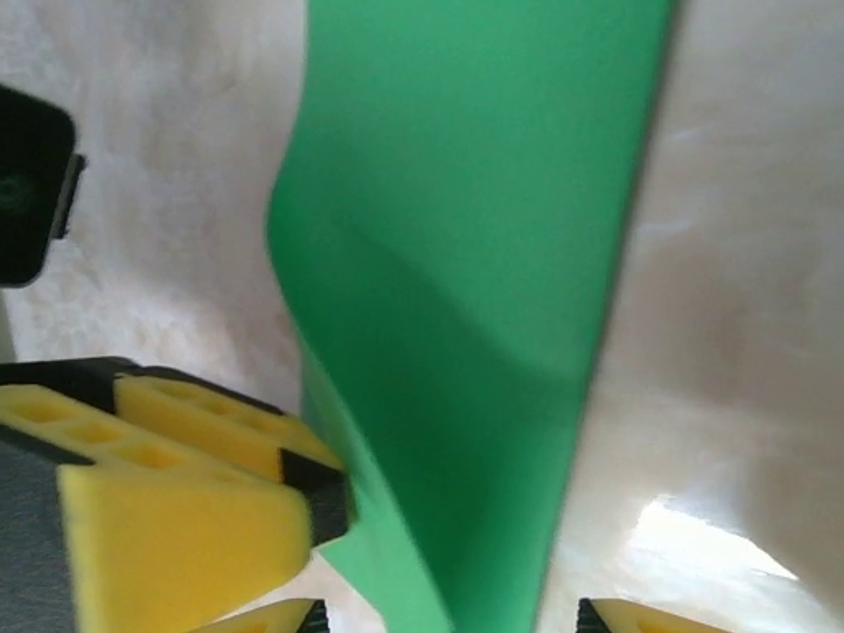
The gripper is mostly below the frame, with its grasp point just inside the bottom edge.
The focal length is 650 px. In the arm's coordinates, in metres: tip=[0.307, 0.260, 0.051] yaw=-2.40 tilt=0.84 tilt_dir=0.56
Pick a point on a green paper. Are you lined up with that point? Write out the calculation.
Green paper: at (455, 183)
Going straight down, the gripper lands at: (614, 530)
Gap right in the image ~ -0.040 m
Gap up in the image ~ 0.060 m
Image right, in the arm's axes = (cos(yaw), sin(yaw)) = (cos(-2.40), sin(-2.40)) = (-0.737, -0.675)
Image up, in the arm's axes = (-sin(yaw), cos(yaw)) = (0.675, -0.737)
Move = gap right * image right + gap up * image up = -0.040 * (-0.737, -0.675) + 0.060 * (0.675, -0.737) = (0.070, -0.017) m
Target = tip + move = (0.307, 0.260) + (0.070, -0.017) = (0.377, 0.243) m
Distance to move = sqrt(0.070**2 + (-0.017)**2) = 0.072 m
Lined up (within 0.02 m)? 0.072 >= 0.02, so no
